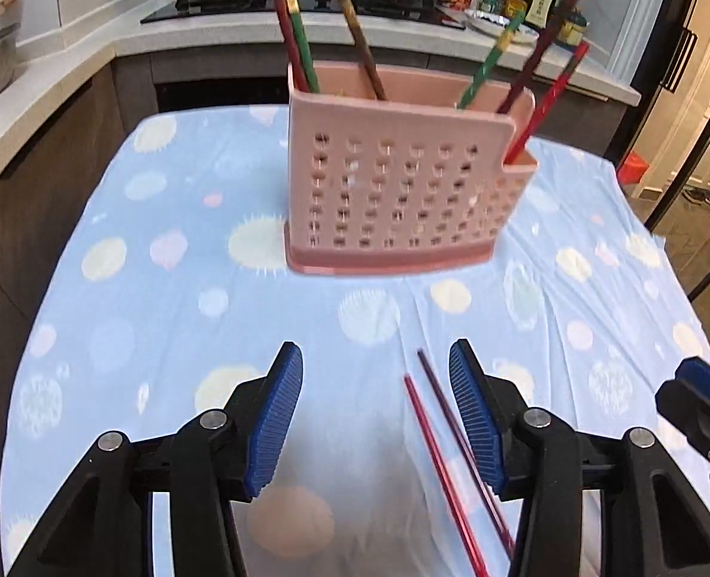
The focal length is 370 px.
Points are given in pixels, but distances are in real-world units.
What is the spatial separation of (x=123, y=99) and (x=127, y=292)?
2.119ft

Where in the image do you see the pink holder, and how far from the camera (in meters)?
(403, 187), 0.233 meters

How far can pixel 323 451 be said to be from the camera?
0.210 metres

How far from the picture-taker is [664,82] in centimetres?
65.5

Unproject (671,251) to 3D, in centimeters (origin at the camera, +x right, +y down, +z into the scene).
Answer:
(199.6, -17.7, 168.3)

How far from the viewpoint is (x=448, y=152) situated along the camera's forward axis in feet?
0.699

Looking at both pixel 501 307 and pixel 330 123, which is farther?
pixel 501 307

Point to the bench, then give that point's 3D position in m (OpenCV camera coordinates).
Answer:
(134, 294), at (-0.173, 0.009, 0.252)

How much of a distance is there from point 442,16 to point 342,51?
330 mm

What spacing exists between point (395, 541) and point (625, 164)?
1509 mm

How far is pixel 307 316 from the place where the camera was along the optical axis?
0.868ft

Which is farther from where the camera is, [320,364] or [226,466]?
[320,364]

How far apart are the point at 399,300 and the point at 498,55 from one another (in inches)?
7.91

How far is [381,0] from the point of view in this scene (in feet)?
2.359

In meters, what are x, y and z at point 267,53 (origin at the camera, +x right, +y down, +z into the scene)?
(-0.180, -0.458, 0.608)

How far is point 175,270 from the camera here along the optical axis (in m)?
0.271

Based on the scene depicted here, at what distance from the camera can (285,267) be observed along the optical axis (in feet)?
0.944

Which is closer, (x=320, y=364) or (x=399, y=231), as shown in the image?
(x=320, y=364)

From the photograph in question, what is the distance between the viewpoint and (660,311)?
0.307 m
